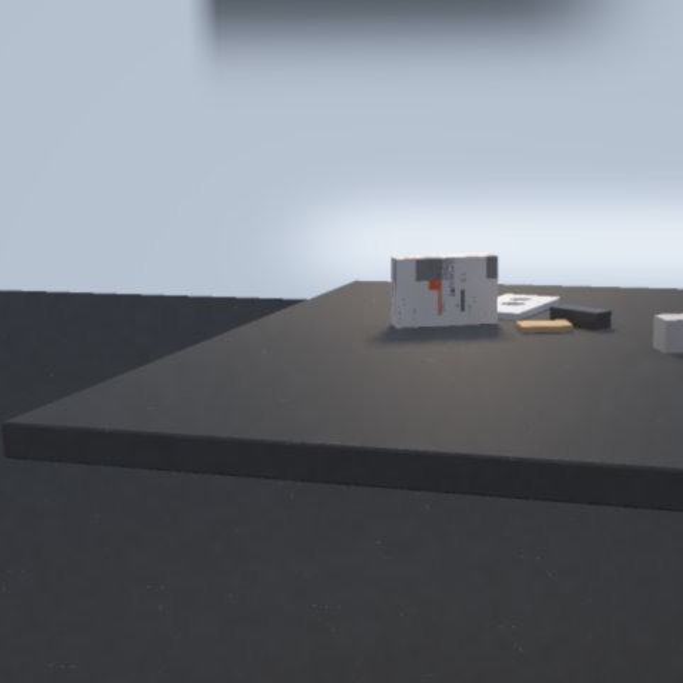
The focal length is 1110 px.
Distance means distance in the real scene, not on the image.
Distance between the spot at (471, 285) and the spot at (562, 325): 11.9 centimeters
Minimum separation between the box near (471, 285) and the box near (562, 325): 3.6 centimeters
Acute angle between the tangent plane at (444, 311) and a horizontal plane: 90°
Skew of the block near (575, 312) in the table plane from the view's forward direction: 38°
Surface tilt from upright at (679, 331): 0°
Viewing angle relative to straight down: 80°
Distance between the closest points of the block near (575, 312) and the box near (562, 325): 0.5 centimeters
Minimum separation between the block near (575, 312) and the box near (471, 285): 6.0 centimeters
